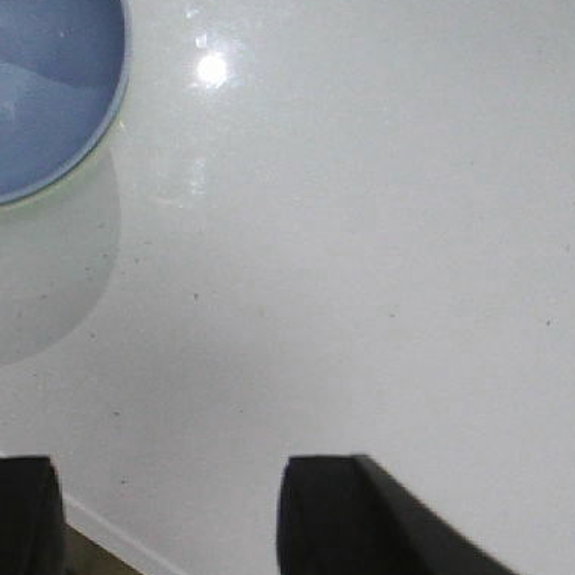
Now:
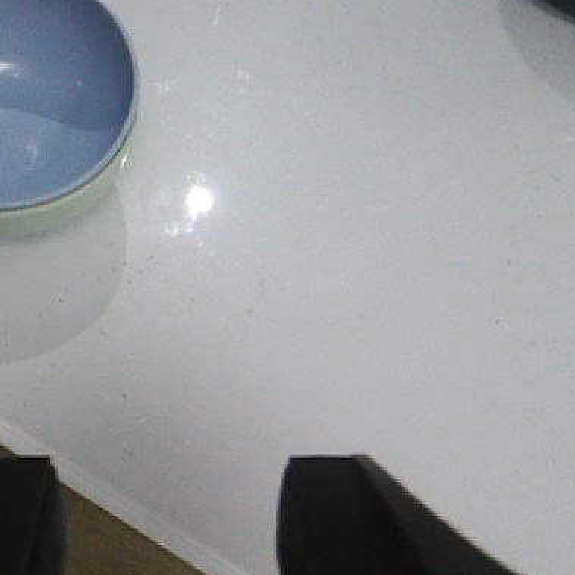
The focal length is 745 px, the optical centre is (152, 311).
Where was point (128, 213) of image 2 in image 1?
[122, 185]
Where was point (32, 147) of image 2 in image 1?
[7, 107]
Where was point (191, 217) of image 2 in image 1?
[197, 190]
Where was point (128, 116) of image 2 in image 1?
[118, 84]
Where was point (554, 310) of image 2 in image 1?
out of view
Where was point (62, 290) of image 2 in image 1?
[46, 283]
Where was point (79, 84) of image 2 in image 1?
[61, 28]
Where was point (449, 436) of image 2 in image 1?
[486, 459]
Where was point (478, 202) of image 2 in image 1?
[538, 171]
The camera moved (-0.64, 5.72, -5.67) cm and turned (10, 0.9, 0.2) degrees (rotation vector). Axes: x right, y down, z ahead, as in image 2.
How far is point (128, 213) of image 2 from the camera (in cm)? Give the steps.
Match in image 1: (122, 185)
Lens distortion: small
Without the rotation = (122, 185) rotated by (-10, -0.9, -0.2) degrees = (111, 316)
Parallax in y = 316 − 213 = 103 px
Pixels from centre = 316 − 311 = 5 px
Depth = (focal length × move down − pixels from centre × move ahead) ÷ parallax = (745 × 5.72 − 5 × (-5.67)) ÷ 103 = (4261.4 − (-28.35)) ÷ 103 = 4289.75 ÷ 103 = 41.6 cm
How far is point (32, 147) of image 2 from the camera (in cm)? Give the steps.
Match in image 1: (7, 107)
Lens distortion: small
Without the rotation = (7, 107) rotated by (-10, -0.9, -0.2) degrees = (-1, 242)
Parallax in y = 242 − 147 = 95 px
Pixels from centre = 242 − 311 = -69 px
Depth = (focal length × move down − pixels from centre × move ahead) ÷ parallax = (745 × 5.72 − (-69) × (-5.67)) ÷ 95 = (4261.4 − 391.23) ÷ 95 = 3870.17 ÷ 95 = 40.7 cm
